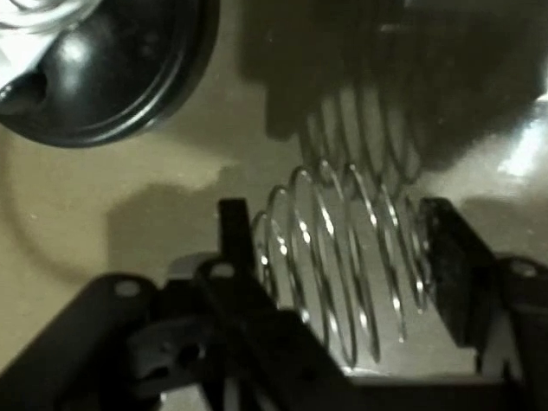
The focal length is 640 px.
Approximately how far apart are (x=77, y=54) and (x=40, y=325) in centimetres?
11.5

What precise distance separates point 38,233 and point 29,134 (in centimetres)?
4.7

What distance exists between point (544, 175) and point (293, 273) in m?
0.09

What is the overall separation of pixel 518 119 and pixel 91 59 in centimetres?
13.2

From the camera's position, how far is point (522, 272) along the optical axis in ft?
0.43

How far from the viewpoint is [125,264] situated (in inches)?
9.22

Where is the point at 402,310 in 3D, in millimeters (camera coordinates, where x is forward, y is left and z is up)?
(217, -42, -35)

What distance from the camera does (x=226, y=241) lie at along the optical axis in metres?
0.14

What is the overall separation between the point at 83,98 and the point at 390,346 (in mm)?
132

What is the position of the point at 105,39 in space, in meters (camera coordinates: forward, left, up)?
(0.188, 0.051, 0.051)

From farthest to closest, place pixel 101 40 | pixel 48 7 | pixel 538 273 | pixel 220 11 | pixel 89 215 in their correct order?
pixel 89 215 → pixel 220 11 → pixel 101 40 → pixel 48 7 → pixel 538 273

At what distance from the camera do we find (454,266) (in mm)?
150

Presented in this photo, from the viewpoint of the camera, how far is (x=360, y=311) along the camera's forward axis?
0.725 ft

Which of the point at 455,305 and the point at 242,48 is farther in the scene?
the point at 242,48

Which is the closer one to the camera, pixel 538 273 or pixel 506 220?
pixel 538 273

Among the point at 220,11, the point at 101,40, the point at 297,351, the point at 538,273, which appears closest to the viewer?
the point at 297,351

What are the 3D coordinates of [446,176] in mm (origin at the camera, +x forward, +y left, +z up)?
(207, -54, 10)

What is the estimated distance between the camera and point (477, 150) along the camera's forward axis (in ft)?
0.67

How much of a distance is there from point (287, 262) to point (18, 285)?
109 millimetres

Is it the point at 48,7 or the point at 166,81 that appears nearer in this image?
the point at 48,7

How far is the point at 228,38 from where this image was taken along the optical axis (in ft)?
0.69

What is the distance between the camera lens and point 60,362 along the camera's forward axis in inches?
3.76

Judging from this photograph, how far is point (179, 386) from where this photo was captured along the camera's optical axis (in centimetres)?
12.1
